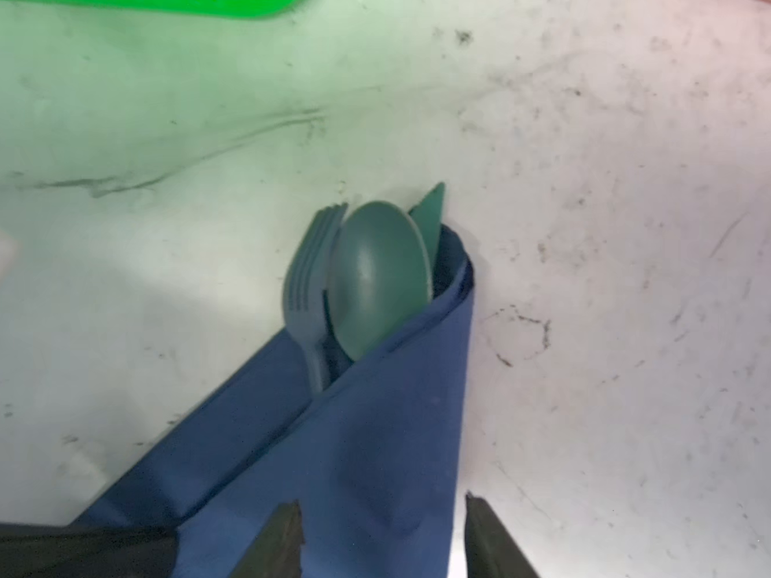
fingertips to the fork at pixel [305, 281] - Left by 1 inch; up by 1 inch; forward by 2 inches.
